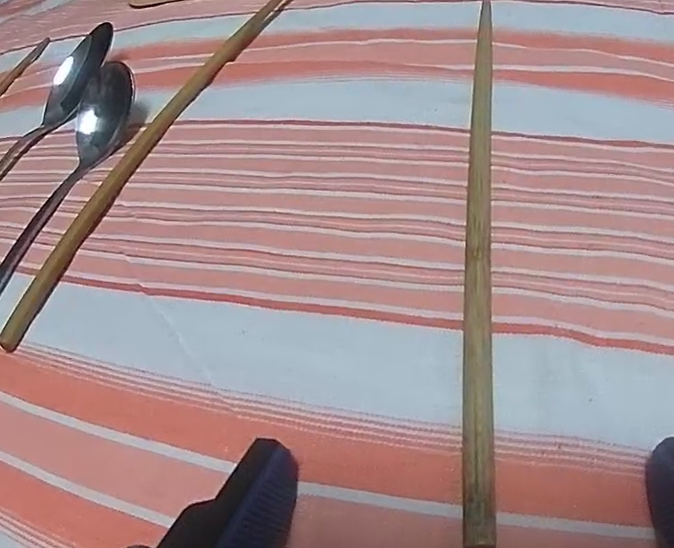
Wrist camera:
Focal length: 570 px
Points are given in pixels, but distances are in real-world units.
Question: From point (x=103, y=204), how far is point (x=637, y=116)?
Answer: 20.0 cm.

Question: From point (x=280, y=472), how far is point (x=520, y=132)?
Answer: 13.7 cm.

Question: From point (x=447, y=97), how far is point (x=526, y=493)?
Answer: 14.9 cm.

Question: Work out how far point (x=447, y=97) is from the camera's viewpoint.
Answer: 20.5 cm.

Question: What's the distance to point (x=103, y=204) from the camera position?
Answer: 20.2 cm.

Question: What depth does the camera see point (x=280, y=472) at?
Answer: 11.1 cm.

